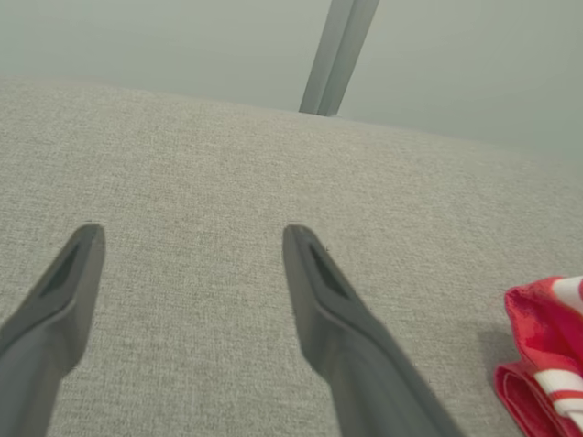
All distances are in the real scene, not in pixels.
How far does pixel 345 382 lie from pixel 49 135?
28.9cm

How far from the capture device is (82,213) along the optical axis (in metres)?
0.232

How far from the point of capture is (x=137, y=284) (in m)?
0.207

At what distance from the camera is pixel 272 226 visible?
10.56 inches

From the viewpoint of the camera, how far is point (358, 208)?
308mm

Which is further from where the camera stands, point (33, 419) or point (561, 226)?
point (561, 226)

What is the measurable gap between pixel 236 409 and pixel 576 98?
86.4 cm

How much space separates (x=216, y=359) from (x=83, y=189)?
5.28 inches

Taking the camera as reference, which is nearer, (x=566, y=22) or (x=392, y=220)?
(x=392, y=220)

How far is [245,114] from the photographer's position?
0.408 metres

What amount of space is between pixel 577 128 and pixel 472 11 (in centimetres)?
30.7

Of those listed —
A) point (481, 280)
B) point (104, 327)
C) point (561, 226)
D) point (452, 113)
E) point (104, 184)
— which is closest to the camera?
point (104, 327)

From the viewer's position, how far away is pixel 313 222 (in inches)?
11.15

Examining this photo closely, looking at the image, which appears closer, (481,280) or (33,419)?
(33,419)

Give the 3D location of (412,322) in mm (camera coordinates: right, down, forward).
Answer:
(59, 51, 240)

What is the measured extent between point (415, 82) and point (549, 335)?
0.632 metres

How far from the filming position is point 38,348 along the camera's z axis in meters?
0.064

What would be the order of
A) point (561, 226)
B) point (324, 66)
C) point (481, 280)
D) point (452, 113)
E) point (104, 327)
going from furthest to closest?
point (452, 113) > point (324, 66) > point (561, 226) > point (481, 280) > point (104, 327)

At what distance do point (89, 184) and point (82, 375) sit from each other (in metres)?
0.129

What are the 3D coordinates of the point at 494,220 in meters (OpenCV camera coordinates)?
(0.135, 0.000, 0.341)

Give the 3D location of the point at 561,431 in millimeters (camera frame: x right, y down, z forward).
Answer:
(105, 84, 202)

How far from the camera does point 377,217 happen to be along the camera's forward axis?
0.305 metres

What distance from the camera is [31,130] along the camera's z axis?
286 millimetres
